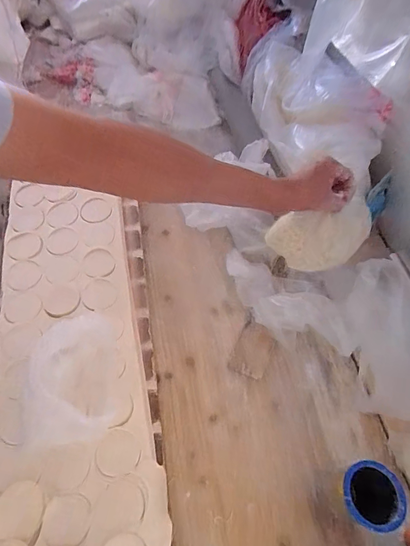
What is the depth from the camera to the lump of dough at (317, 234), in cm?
58.4
